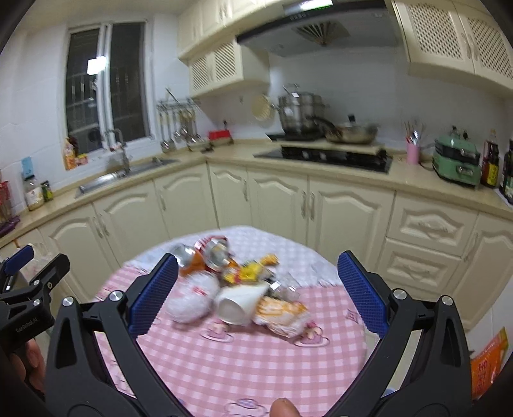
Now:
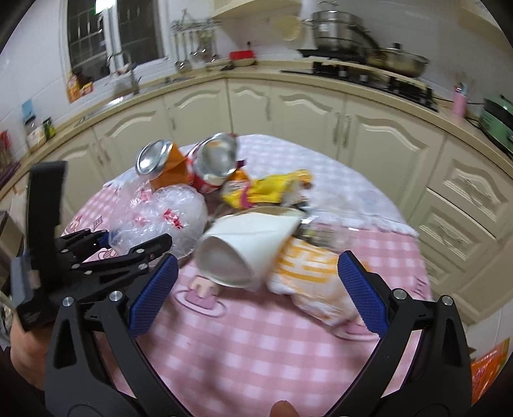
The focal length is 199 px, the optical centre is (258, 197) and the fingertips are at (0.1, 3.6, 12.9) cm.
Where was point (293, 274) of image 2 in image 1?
[266, 314]
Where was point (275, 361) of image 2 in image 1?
[263, 360]
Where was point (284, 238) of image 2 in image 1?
[260, 296]
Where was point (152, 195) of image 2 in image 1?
[184, 279]
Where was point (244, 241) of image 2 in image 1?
[240, 299]
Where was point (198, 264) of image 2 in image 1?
[217, 313]
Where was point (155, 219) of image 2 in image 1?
[188, 293]
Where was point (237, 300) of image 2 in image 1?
[238, 332]
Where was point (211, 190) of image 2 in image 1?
[216, 273]
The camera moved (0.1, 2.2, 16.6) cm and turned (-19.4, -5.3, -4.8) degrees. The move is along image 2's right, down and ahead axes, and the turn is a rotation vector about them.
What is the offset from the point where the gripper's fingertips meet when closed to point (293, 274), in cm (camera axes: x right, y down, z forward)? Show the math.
Same point in image 1: (266, 314)
Lens distortion: too large to triangulate
Depth ~ 14.4 cm
Right of the camera ~ 2.7 cm
Down from the camera ~ 6.0 cm
Offset = (right, down, depth) - fingertips = (2.7, 6.0, 14.4) - (0.1, 3.6, 12.9) = (2.6, 2.4, 1.5) cm
Would closing now pinch that exact spot? no
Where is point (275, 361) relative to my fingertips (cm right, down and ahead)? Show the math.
Same point in image 1: (263, 360)
Lens distortion: too large to triangulate
Depth ~ 12.0 cm
Right of the camera ~ 1.4 cm
Down from the camera ~ 13.3 cm
Offset = (right, down, depth) - fingertips = (1.4, 13.3, 12.0) - (0.1, 3.6, 12.9) = (1.3, 9.7, -0.9) cm
Would closing now pinch that exact spot? no
